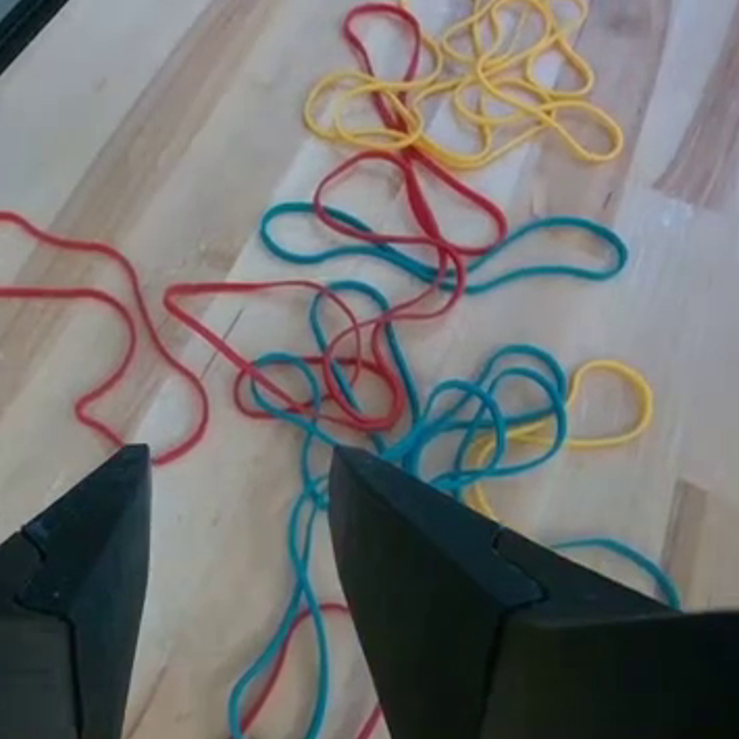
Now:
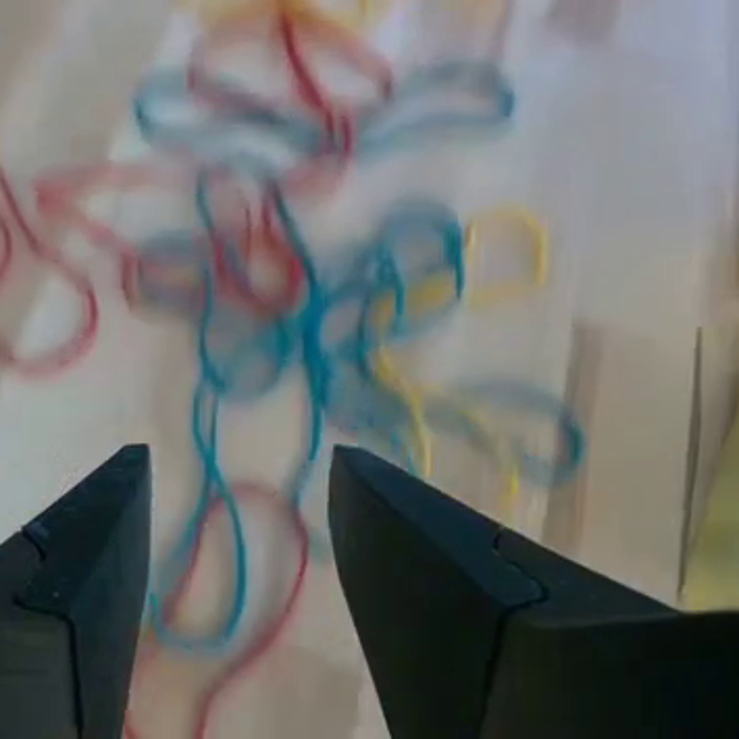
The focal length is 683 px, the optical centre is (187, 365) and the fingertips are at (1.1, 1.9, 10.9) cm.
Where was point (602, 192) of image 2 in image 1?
[713, 355]
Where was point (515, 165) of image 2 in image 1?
[623, 320]
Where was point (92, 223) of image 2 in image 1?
[213, 331]
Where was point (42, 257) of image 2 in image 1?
[163, 357]
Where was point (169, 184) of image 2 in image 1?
[287, 301]
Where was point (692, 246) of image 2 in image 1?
out of view
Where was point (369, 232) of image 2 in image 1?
[473, 369]
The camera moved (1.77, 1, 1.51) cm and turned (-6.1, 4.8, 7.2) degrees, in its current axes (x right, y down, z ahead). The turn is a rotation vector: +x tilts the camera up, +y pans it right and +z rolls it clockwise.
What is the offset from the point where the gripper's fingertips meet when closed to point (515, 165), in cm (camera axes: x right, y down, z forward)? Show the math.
Match in image 1: (623, 320)
Lens distortion: small
With the camera's turn undone = (623, 320) rotated by (6.1, -4.8, -7.2) degrees = (540, 201)
Shift in y = 201 - 165 = 36 px
Pixels from centre = 201 - 365 = -164 px
Depth = (focal length * move down - pixels from centre * move ahead) / shift = (683 * 1 - (-164) * 1.51) / 36 = (683 - (-247.64)) / 36 = 930.64 / 36 = 25.9 cm
Right of the camera ~ 12.6 cm
Down from the camera ~ -7.6 cm
Offset = (right, down, depth) - fingertips = (12.6, -7.6, 25.9) - (1.1, 1.9, 10.9) = (11.5, -9.5, 15.0) cm
Between the fingers? no
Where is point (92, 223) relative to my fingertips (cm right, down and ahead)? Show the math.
Match in image 1: (213, 331)
Lens distortion: small
With the camera's turn undone = (213, 331) rotated by (6.1, -4.8, -7.2) degrees = (147, 258)
Shift in x = 147 - 92 = 55 px
Pixels from centre = 147 - 187 = -40 px
Depth = (focal length * move right - pixels from centre * move ahead) / shift = (683 * 1.77 - (-40) * 1.51) / 55 = (1208.91 - (-60.4)) / 55 = 1269.31 / 55 = 23.1 cm
Right of the camera = (x - centre x) * depth / focal length = (92 - 187) * 23.1 / 683 = -3.2 cm
Down from the camera = (y - centre y) * depth / focal length = (223 - 365) * 23.1 / 683 = -4.8 cm
Offset = (right, down, depth) - fingertips = (-3.2, -4.8, 23.1) - (1.1, 1.9, 10.9) = (-4.3, -6.7, 12.2) cm
Between the fingers? no
